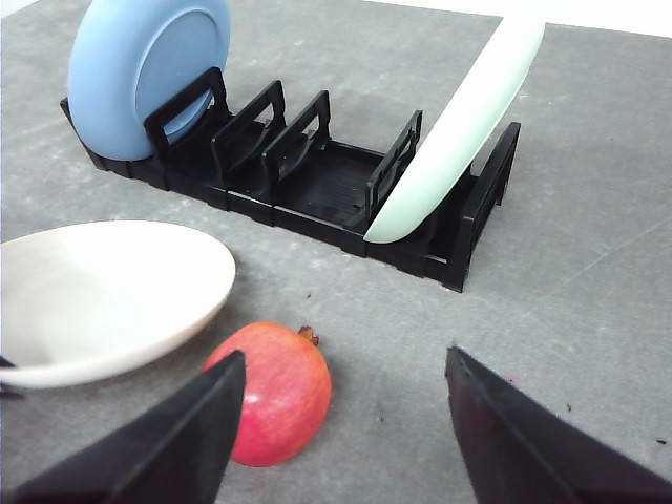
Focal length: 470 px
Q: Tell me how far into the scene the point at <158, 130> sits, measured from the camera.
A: Approximately 17 inches
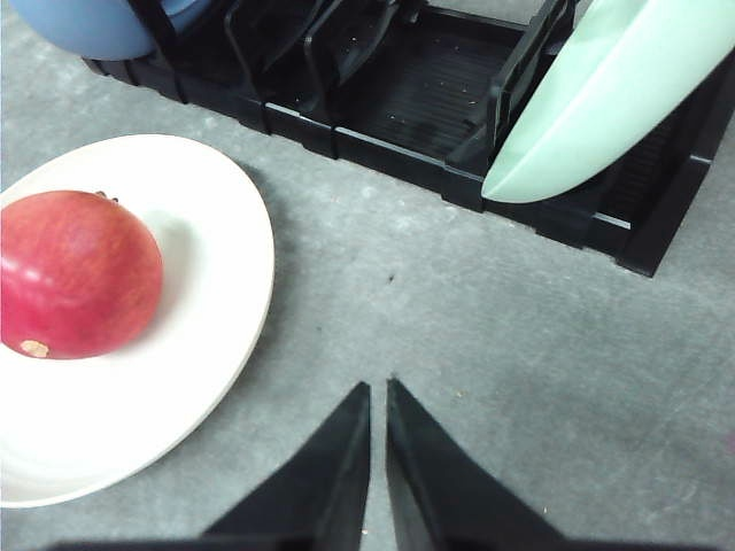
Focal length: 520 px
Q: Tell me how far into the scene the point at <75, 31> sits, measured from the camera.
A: Approximately 11 inches
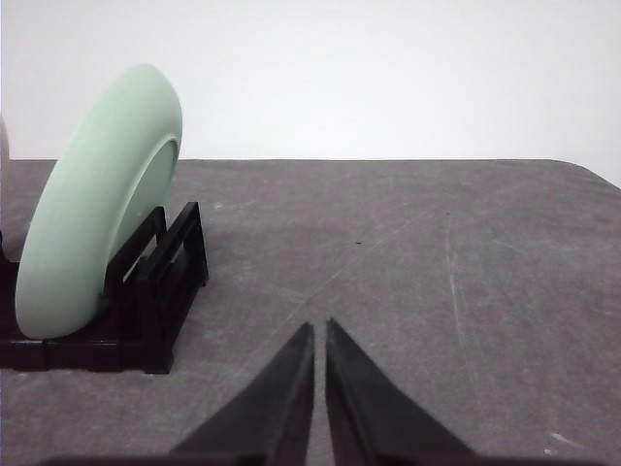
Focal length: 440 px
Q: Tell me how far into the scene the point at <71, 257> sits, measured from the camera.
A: Approximately 9 inches
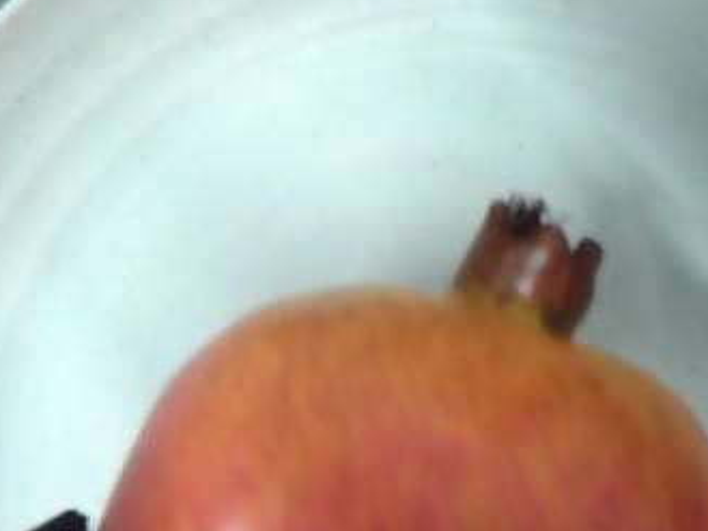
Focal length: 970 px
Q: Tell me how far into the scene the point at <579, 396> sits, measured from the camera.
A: Approximately 4 inches
